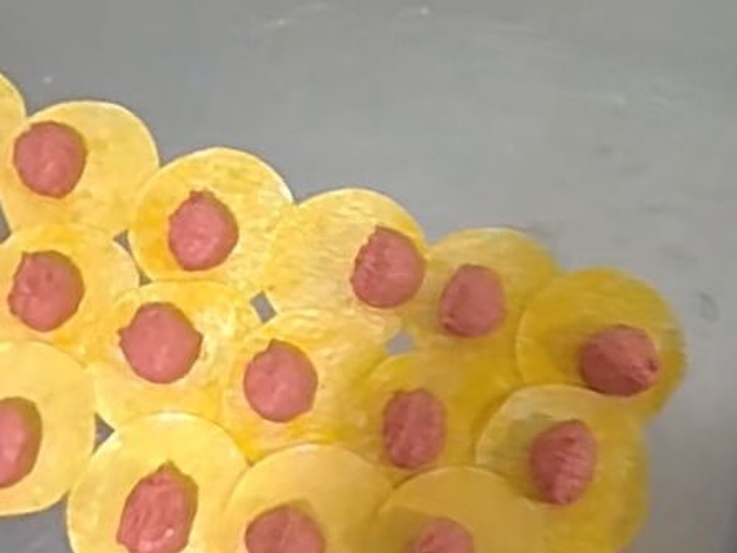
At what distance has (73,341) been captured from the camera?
0.532 meters

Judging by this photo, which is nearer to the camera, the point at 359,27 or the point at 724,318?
the point at 724,318

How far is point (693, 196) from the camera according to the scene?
529 millimetres

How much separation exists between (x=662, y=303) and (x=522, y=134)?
119 millimetres

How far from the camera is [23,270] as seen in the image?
1.719ft

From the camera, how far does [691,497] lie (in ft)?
1.564

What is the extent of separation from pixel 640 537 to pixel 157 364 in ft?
0.804

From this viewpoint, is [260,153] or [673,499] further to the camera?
[260,153]

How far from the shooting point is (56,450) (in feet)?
1.697

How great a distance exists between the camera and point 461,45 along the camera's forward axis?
57.1 cm

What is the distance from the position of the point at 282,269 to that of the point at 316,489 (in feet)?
0.374

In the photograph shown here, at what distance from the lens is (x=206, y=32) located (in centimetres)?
58.6

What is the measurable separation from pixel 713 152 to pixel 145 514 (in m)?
0.335

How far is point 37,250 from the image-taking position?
549 mm

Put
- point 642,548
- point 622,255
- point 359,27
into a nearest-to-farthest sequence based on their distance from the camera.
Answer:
1. point 642,548
2. point 622,255
3. point 359,27

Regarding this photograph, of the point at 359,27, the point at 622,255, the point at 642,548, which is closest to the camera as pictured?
the point at 642,548

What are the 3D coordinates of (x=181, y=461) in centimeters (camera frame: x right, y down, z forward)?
(-9.0, 9.0, 50.9)

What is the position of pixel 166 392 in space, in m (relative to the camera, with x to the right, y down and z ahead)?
(-0.098, 0.057, 0.520)

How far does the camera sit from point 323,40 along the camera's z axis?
0.576 m

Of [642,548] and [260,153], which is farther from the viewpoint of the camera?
[260,153]

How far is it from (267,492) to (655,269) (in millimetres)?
222

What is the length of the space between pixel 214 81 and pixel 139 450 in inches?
7.90

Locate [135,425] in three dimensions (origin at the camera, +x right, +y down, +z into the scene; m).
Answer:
(-0.112, 0.073, 0.516)
